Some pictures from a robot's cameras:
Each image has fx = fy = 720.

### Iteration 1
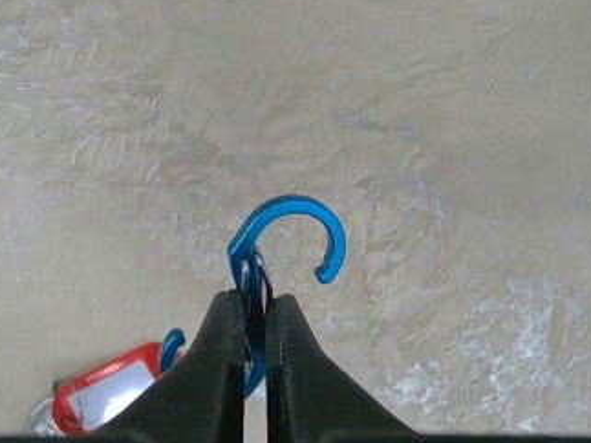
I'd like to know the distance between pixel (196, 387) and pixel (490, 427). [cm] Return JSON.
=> {"value_cm": 18.3}
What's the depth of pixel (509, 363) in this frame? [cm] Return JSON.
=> {"value_cm": 24.7}
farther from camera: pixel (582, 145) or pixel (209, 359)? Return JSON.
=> {"value": "pixel (582, 145)"}
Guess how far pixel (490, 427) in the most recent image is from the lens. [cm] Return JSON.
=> {"value_cm": 25.0}

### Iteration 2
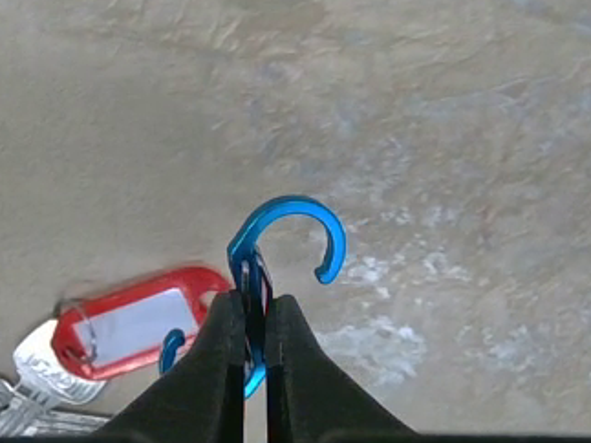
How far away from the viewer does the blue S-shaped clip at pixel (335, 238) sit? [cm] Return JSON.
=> {"value_cm": 14.9}
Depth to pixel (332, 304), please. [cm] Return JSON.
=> {"value_cm": 19.0}
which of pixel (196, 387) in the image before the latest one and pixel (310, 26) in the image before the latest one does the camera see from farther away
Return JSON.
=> {"value": "pixel (310, 26) in the image before the latest one"}
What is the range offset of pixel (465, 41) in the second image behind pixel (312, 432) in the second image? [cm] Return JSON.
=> {"value_cm": 9.1}

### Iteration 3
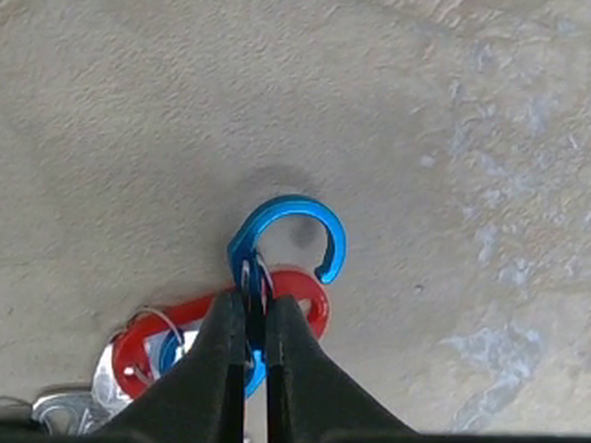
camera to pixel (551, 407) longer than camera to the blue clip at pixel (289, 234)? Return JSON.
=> {"value": true}
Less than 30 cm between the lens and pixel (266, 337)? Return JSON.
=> {"value": true}
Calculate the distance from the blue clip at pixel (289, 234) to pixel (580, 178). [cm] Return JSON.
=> {"value_cm": 7.4}
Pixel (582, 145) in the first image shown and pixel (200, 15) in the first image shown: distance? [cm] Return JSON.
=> {"value_cm": 13.1}
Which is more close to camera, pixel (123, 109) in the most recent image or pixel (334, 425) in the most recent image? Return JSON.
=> {"value": "pixel (334, 425) in the most recent image"}
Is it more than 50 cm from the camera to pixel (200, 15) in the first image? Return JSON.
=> {"value": false}
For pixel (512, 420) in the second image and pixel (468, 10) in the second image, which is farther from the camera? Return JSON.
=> {"value": "pixel (512, 420) in the second image"}
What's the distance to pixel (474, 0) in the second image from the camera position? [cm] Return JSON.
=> {"value_cm": 16.7}
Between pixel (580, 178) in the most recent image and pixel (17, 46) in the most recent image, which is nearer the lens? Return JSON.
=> {"value": "pixel (17, 46) in the most recent image"}
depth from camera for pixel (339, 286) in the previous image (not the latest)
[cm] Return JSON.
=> {"value_cm": 18.8}
